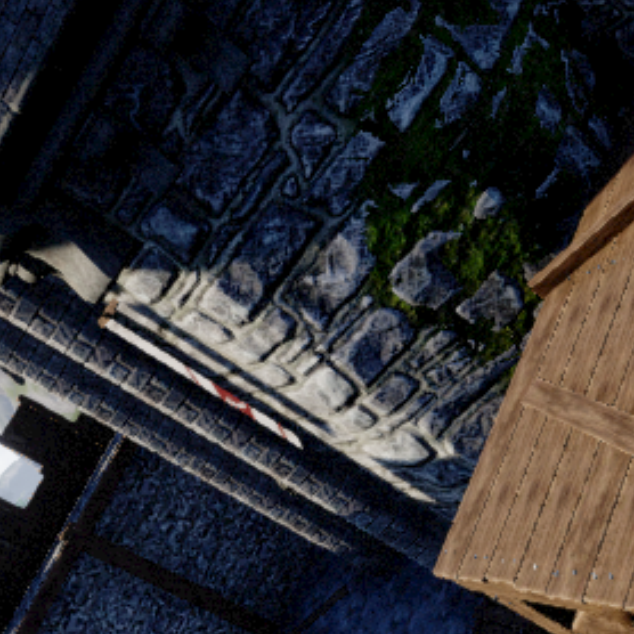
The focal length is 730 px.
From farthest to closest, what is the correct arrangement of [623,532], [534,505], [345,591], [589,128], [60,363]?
[345,591] > [60,363] > [589,128] > [534,505] > [623,532]

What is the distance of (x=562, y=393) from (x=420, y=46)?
317 cm

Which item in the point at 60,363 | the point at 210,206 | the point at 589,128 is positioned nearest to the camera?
the point at 210,206

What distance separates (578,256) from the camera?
6580mm

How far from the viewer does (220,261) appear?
719 cm

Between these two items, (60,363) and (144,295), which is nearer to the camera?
(144,295)

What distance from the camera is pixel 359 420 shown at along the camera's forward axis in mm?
8229

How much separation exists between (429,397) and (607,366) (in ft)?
8.75

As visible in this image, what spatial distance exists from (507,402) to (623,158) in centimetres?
262

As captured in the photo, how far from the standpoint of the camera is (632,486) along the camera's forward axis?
4.57 metres

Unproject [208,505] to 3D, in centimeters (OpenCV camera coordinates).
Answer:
(-231, 406, 1506)

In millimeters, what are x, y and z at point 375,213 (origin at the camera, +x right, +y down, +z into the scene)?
(535, -889, 7059)

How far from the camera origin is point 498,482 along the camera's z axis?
568 cm

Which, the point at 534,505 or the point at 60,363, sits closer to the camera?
the point at 534,505

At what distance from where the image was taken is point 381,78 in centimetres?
663

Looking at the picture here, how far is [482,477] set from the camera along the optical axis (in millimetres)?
5876

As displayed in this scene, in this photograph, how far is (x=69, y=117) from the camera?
245 inches

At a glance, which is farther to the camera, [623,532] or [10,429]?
[10,429]

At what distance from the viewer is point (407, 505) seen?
33.1 ft

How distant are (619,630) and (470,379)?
393 centimetres

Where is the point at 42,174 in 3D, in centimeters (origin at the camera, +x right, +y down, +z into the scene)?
(-230, -112, 640)

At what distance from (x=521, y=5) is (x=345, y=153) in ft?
7.22

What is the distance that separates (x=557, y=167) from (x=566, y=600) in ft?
14.0
